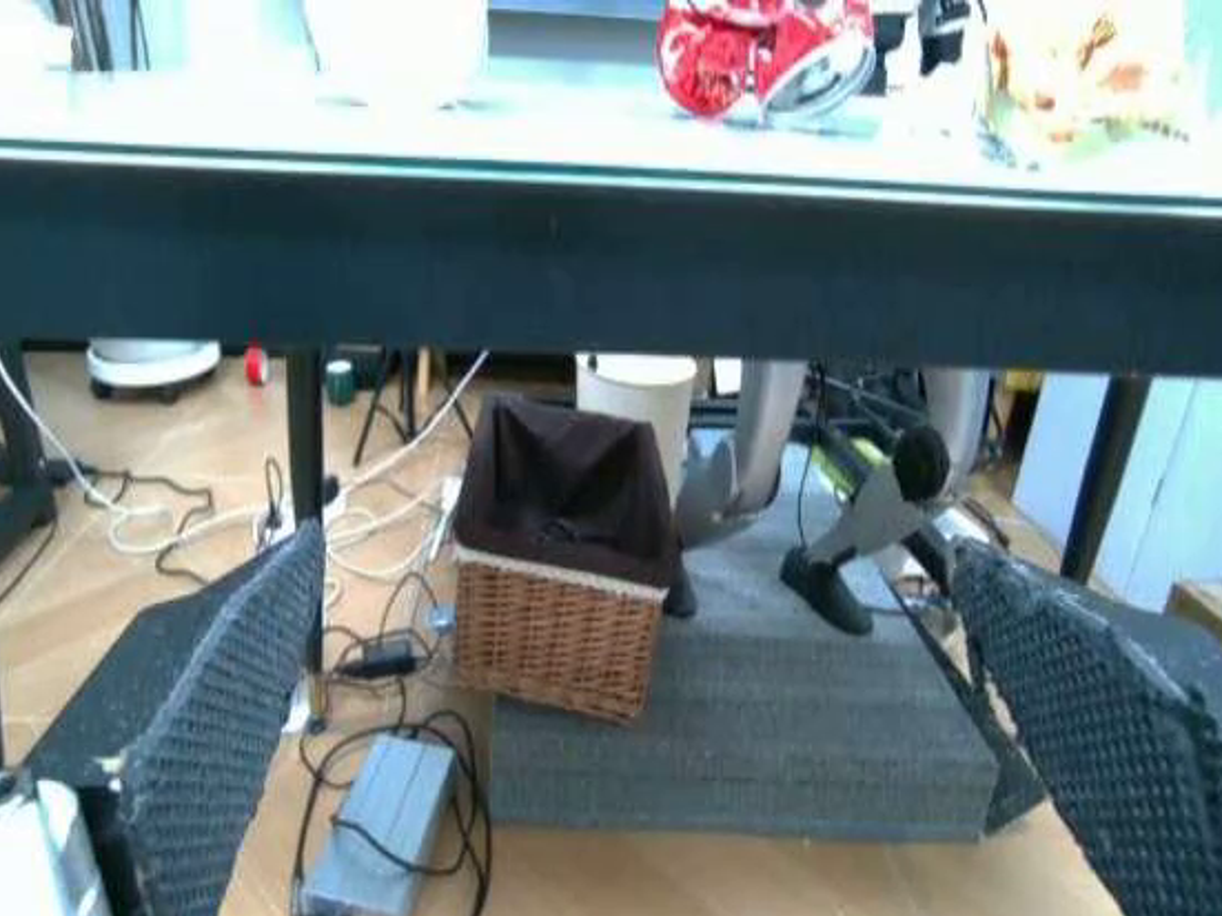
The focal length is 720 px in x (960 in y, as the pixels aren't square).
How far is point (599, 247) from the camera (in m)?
0.215
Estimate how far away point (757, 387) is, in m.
1.012
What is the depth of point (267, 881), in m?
0.976
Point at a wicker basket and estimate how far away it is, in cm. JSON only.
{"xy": [555, 637], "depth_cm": 102.6}
